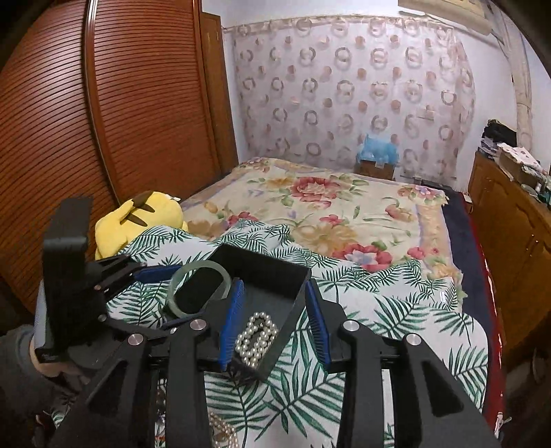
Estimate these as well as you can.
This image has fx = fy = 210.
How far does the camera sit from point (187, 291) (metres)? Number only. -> 0.236
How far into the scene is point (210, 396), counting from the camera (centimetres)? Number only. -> 17.0
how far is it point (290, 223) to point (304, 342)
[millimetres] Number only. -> 683
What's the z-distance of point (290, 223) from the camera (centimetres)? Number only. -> 88.1
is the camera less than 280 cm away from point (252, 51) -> yes
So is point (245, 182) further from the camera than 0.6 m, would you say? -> yes
